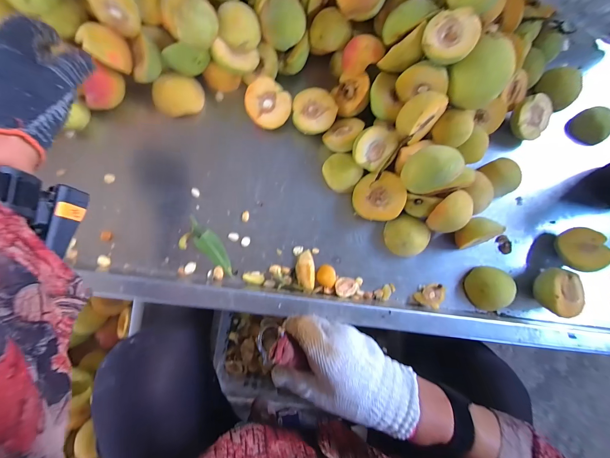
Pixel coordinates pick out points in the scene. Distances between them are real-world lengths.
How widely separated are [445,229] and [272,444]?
13.14 inches

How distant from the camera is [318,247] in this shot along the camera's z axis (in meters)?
0.416

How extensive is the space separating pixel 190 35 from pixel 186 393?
1.441 ft

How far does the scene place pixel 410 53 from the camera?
34.9 cm

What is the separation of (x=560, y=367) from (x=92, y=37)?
1224 mm

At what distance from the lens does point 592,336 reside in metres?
0.354

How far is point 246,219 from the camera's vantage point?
40.8 cm

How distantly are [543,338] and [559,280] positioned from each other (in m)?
0.079

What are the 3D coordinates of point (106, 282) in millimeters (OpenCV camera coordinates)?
(-231, 62, 323)

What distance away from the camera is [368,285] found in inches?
16.20

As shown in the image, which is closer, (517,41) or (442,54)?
(442,54)

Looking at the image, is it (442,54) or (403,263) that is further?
(403,263)

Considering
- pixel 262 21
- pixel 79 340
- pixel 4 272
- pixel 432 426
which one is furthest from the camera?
pixel 79 340

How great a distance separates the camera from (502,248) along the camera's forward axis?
420 mm

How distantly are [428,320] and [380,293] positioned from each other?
7.7 cm

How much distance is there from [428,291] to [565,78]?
1.397 ft

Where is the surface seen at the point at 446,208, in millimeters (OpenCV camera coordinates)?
(189, -27, 371)

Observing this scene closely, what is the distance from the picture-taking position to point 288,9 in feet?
1.223

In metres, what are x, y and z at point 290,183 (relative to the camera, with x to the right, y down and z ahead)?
(-0.021, -0.069, 0.424)

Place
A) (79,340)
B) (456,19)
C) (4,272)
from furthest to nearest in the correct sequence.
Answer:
(79,340) → (456,19) → (4,272)

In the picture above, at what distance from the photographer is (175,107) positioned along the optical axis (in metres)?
0.411

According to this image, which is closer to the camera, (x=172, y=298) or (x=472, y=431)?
(x=472, y=431)

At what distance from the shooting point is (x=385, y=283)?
1.350 feet
